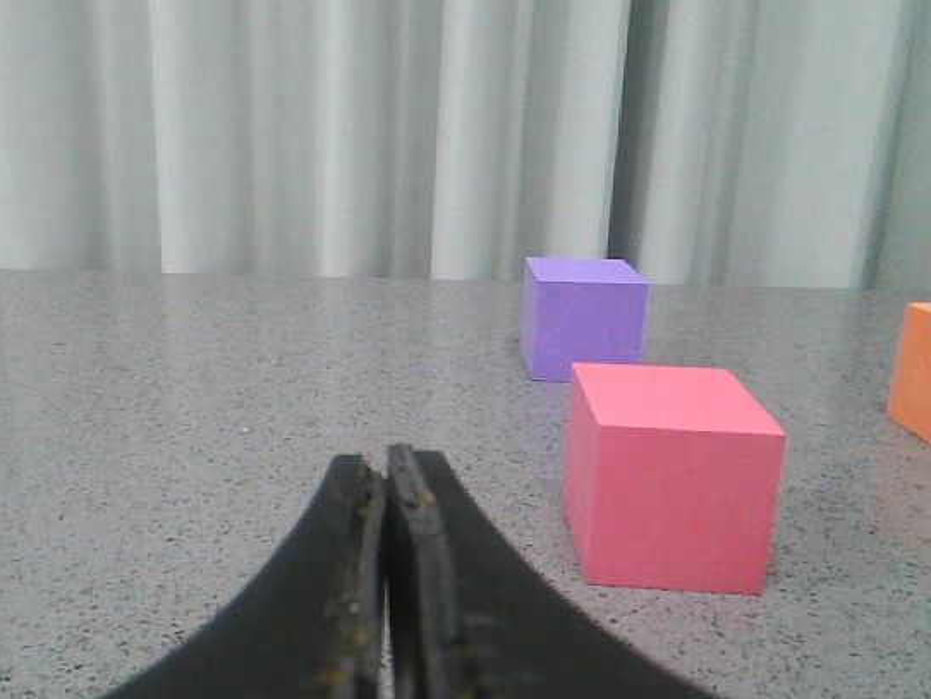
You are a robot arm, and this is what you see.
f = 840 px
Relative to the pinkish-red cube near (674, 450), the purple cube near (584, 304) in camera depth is farther.
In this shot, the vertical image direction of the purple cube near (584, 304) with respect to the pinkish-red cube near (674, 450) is up.
